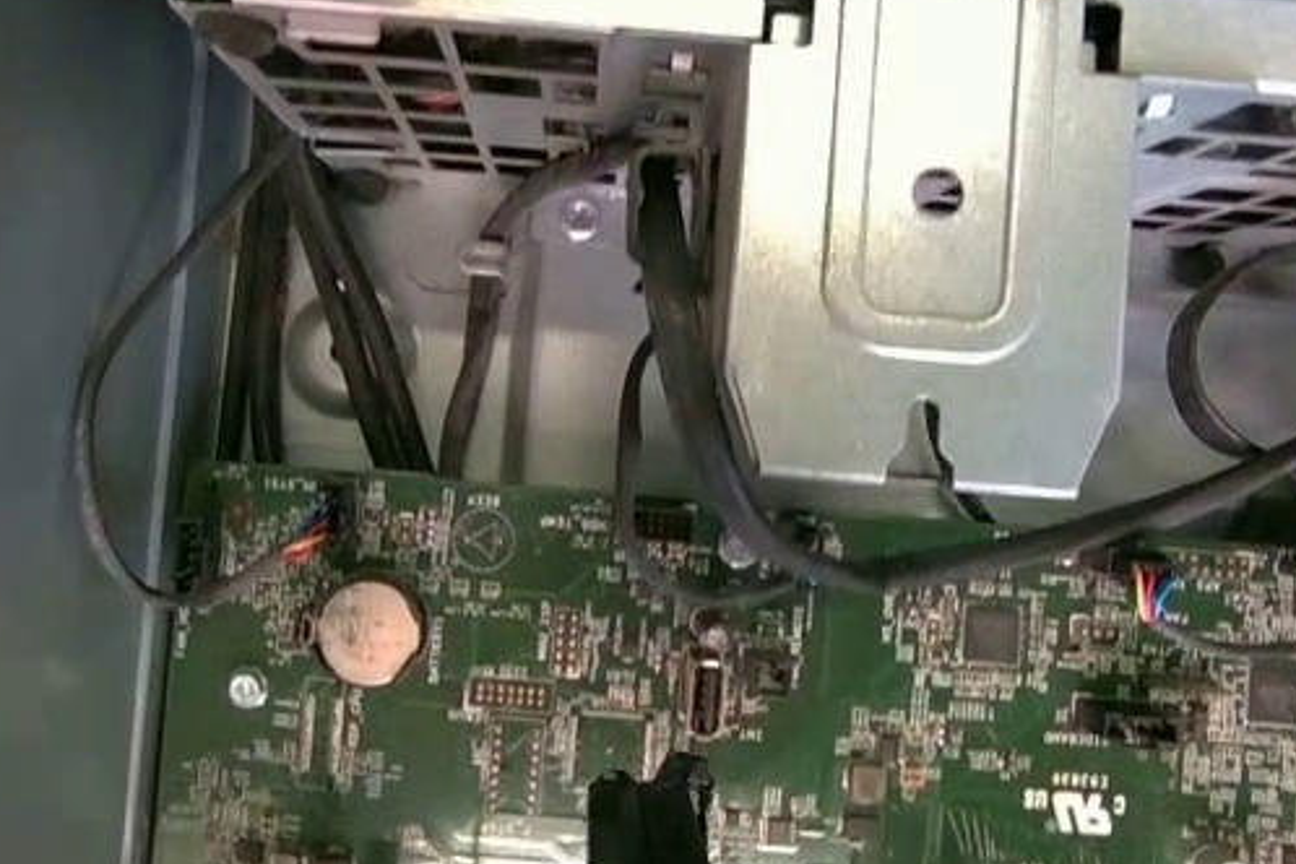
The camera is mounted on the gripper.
Q1. If the photo were a map with north at the top, would the coin battery seen at <370, 625> be south of the metal drive cage?
A1. Yes.

Q2. From the camera's angle, does the coin battery seen at <370, 625> head right if it's pushed away from the metal drive cage?
A2. No.

Q3. Going sideways from the right border of the picture to the coin battery seen at <370, 625>, would the path cross the metal drive cage's horizontal position?
A3. Yes.

Q4. Under the rule 'ignore the metal drive cage unless it is the farther of it and the coin battery seen at <370, 625> from the lens', is the metal drive cage ignored?
A4. Yes.

